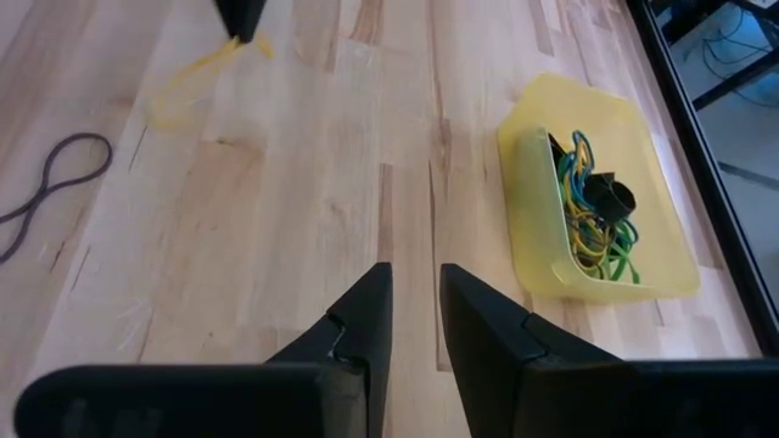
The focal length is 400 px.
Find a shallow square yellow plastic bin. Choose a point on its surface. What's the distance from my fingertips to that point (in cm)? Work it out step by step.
Where the fingertips would meet: pixel (425, 284), depth ≈ 10.9 cm
Shallow square yellow plastic bin: pixel (561, 107), depth ≈ 36.2 cm
Ahead = object depth - fingertip depth = 36.2 - 10.9 = 25.3 cm
Right of the fingertips ≈ 15.0 cm
Down from the fingertips ≈ -11.9 cm
Total distance = √(ahead² + right² + down²) = √(25.3² + 15.0² + (-11.9)²) = 31.7 cm
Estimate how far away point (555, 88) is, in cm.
34.2
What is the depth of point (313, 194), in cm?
28.5
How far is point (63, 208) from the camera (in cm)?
22.4
